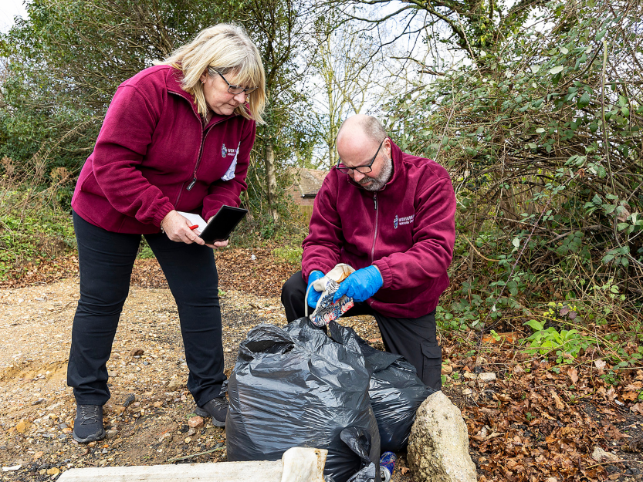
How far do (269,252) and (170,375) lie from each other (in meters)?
4.49

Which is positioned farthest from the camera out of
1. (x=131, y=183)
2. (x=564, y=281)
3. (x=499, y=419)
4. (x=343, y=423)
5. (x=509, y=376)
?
(x=564, y=281)

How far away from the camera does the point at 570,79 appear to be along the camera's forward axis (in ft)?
8.66

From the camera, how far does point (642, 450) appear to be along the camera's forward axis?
1.87 metres

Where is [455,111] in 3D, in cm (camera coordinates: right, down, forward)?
(94, -91, 314)

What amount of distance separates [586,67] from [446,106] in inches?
33.5

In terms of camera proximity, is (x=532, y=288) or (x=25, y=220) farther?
(x=25, y=220)

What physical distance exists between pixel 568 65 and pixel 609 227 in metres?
1.05

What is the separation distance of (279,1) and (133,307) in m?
5.42

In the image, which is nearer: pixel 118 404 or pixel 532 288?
pixel 118 404

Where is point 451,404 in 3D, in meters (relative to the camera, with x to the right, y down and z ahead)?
(0.49, 0.62, 1.69)

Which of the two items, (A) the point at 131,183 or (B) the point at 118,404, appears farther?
(B) the point at 118,404

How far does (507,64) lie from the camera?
3095 mm

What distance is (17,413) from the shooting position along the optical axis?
2168mm

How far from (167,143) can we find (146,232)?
404 mm

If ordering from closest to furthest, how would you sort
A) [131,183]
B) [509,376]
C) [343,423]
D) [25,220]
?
[343,423], [131,183], [509,376], [25,220]

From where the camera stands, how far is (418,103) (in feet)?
10.7

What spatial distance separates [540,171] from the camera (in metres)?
3.13

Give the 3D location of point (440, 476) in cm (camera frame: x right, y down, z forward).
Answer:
(41, 81, 154)

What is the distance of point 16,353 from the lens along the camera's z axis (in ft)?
9.80

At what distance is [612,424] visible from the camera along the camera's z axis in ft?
6.71

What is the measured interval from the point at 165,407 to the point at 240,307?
2105mm

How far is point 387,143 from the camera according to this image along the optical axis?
79.8 inches
